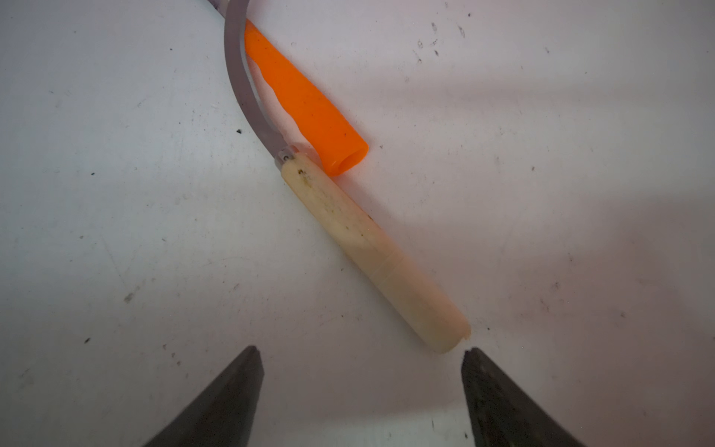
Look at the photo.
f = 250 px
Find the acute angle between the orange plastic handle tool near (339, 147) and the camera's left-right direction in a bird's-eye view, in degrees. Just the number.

50

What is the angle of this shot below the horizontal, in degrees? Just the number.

73

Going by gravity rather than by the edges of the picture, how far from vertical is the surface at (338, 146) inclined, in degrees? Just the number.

80

